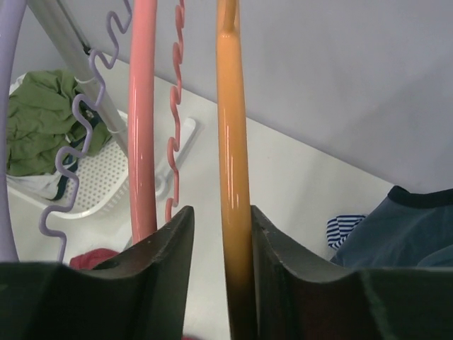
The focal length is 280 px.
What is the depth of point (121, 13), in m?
0.613
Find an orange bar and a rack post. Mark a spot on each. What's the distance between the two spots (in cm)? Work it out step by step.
Orange bar: at (235, 196), depth ≈ 11.3 cm
Rack post: at (64, 39), depth ≈ 23.4 cm
Difference in the image plane ≈ 18.8 cm
Depth difference = 23.4 - 11.3 = 12.1 cm
Straight-line distance = √(difference in the image plane² + depth difference²) = √(18.8² + 12.1²) = 22.4 cm
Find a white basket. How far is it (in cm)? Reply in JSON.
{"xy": [101, 173], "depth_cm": 61.7}
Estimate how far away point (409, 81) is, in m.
0.414
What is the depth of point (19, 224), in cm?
57.6
